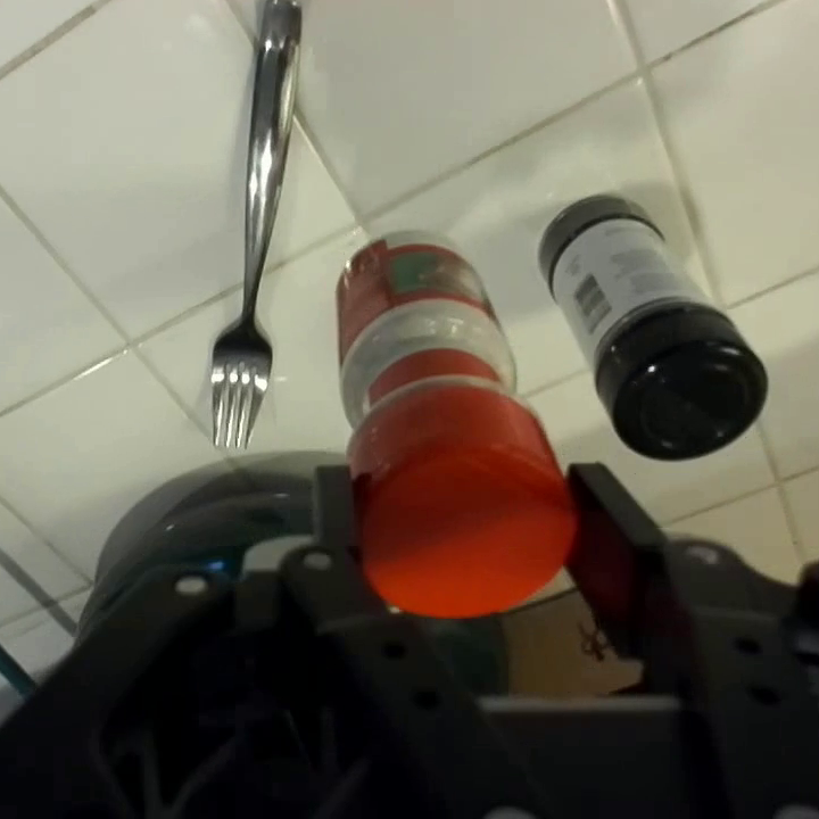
Would it be a mistake to describe the red bottle at 432,340 as being to the left of the black bottle at 650,325 in this photo?
[a] no [b] yes
Answer:
[a] no
To put the black bottle at 650,325 on the opposite side of the red bottle at 432,340 in the camera's view, should it be moved right or left?
[a] right [b] left
Answer:
[b] left
